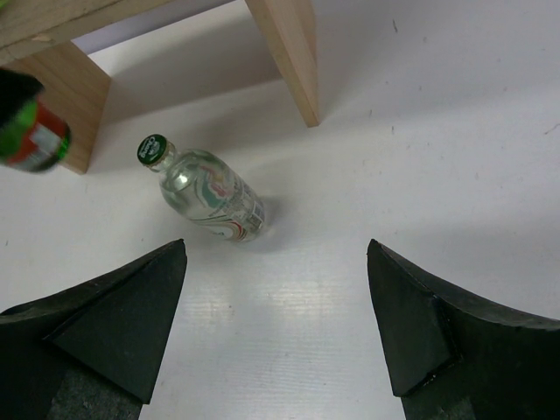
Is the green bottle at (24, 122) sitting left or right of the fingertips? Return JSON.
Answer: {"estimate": "left"}
